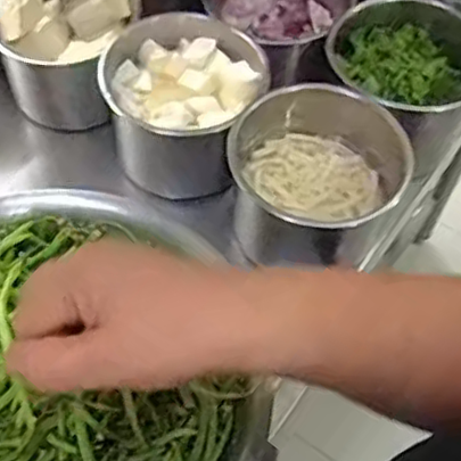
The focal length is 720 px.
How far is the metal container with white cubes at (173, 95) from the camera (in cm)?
55.4
